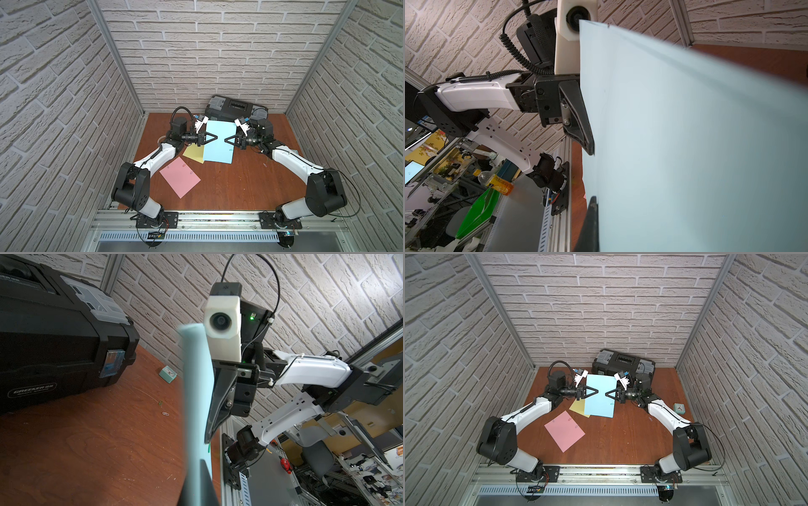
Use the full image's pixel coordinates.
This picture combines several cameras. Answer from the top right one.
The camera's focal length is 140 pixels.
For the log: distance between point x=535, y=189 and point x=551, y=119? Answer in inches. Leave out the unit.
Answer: 24.0
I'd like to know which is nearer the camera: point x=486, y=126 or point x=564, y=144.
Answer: point x=486, y=126
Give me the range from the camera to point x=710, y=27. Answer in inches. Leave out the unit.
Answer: 21.2
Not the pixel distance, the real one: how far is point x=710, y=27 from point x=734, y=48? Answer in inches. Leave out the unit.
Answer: 5.8
